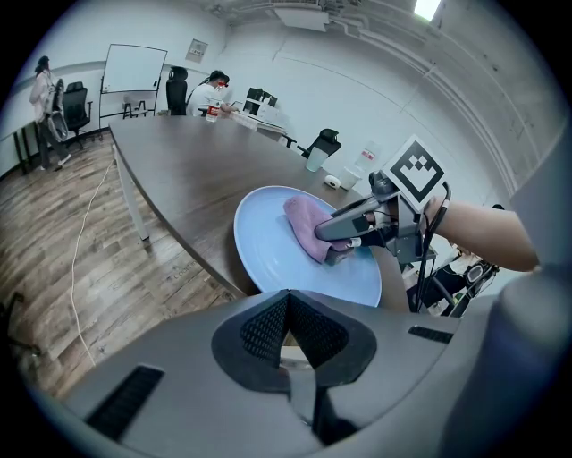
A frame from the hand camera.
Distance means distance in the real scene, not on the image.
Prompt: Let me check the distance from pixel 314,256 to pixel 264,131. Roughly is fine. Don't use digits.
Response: ninety-one inches

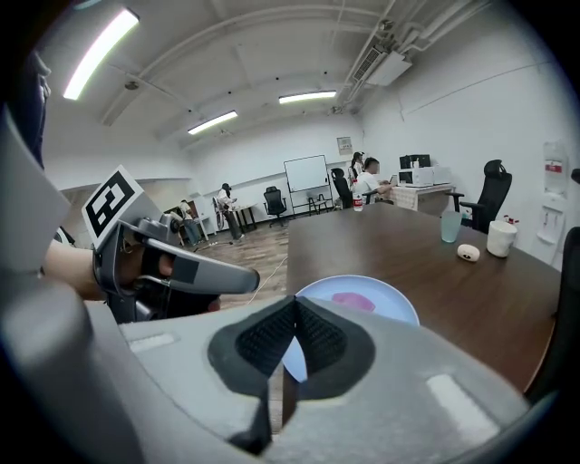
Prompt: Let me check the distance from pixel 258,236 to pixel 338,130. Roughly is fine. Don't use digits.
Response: one hundred sixty-two inches

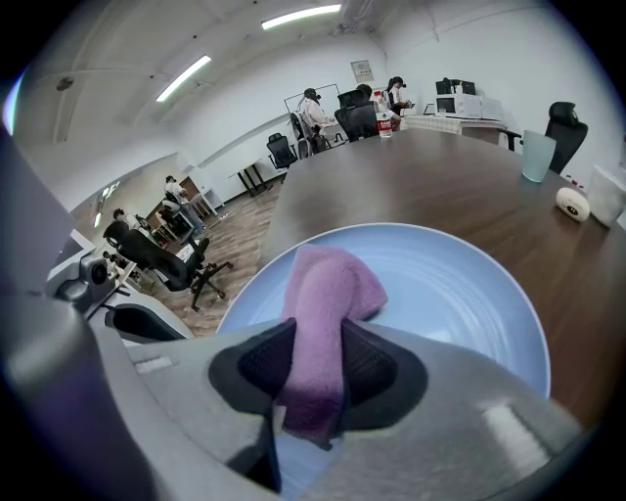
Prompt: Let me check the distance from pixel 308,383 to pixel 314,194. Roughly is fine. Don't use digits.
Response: fourteen inches

